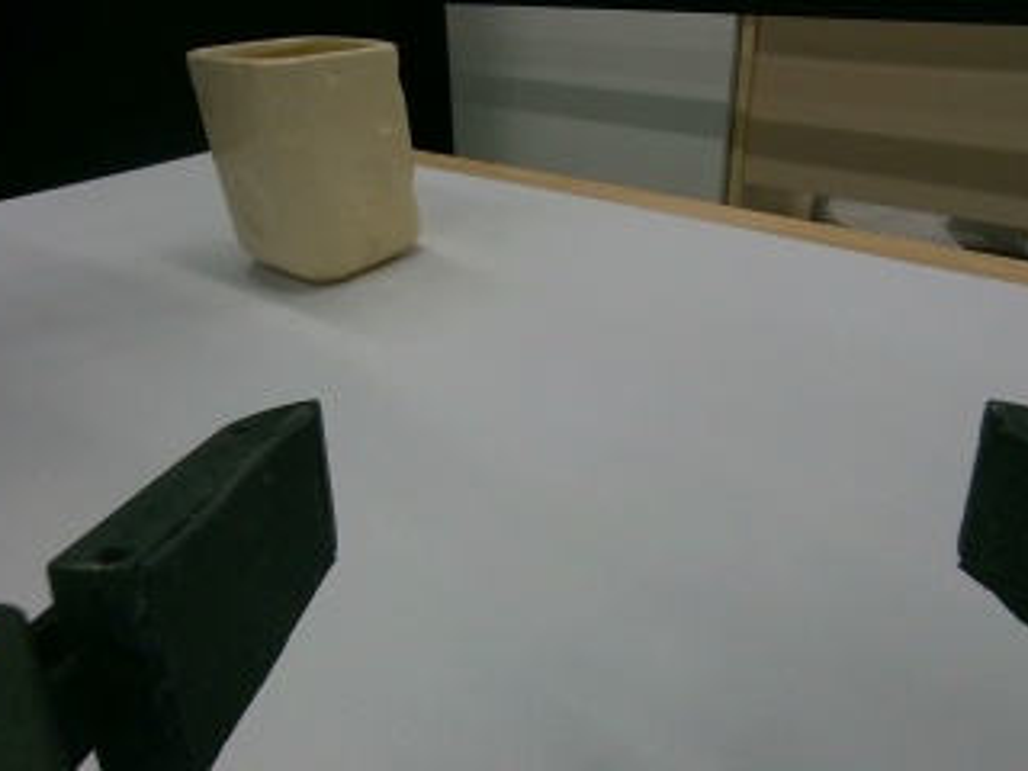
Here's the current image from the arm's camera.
depth at the cup at (x=310, y=155) (inches) = 12.9
width of the cup at (x=310, y=155) in scene (inches) = 3.8
